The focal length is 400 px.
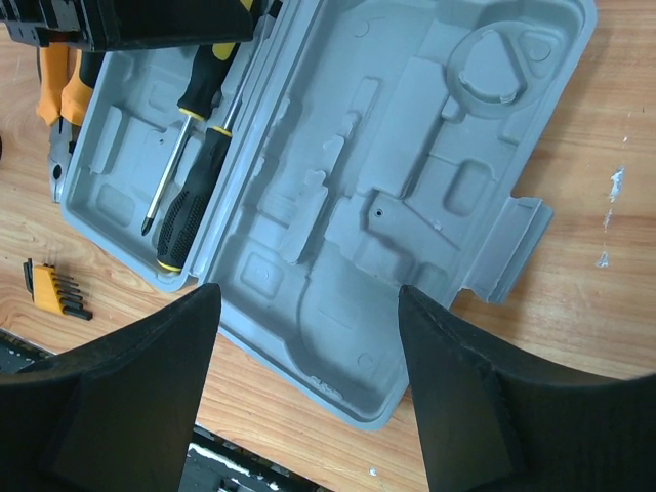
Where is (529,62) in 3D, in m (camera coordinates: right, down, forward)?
(0.088, -0.078, 0.169)

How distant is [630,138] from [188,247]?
0.213m

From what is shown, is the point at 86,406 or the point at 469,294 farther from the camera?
the point at 469,294

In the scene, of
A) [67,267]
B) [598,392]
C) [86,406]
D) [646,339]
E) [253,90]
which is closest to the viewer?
[598,392]

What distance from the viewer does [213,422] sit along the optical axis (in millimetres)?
241

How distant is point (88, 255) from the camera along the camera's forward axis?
28.5cm

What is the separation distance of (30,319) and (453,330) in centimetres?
34.1

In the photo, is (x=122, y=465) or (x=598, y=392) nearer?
(x=598, y=392)

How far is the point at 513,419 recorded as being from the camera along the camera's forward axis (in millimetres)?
61

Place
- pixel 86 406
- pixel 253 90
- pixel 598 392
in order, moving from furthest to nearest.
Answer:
pixel 253 90
pixel 86 406
pixel 598 392

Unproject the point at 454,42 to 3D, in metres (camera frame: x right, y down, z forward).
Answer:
(0.060, -0.092, 0.182)

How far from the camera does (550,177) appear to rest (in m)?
0.172

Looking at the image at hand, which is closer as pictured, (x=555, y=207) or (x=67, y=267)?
(x=555, y=207)

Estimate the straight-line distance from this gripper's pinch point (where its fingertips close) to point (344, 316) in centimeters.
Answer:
5.9

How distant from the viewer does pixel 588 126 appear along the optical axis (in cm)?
16.7

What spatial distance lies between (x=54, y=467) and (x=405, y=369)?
14.4 centimetres

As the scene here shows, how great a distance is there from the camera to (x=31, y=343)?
1.026 ft

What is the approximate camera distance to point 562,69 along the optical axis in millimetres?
151

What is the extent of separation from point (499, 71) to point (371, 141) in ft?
0.206

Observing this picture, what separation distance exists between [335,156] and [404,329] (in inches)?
3.75

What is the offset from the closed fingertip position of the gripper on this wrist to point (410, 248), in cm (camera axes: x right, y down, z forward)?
(4.6, -1.7, 3.5)

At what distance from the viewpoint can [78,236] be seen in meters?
0.290

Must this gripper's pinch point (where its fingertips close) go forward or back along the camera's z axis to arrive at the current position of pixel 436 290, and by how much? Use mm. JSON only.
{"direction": "forward", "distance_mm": 31}

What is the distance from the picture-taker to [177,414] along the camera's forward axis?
10.8 cm

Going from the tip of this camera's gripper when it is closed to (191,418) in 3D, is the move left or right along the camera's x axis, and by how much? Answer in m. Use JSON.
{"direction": "left", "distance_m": 0.034}

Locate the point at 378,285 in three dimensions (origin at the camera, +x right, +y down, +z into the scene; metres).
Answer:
(0.026, 0.021, 0.196)

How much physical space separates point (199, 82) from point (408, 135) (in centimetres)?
12.0
